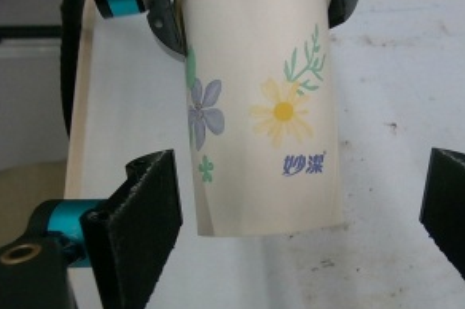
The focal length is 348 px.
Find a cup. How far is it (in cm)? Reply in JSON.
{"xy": [263, 118], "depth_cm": 9.4}
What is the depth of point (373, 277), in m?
0.230
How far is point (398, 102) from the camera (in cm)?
32.1
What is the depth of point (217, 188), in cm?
9.9
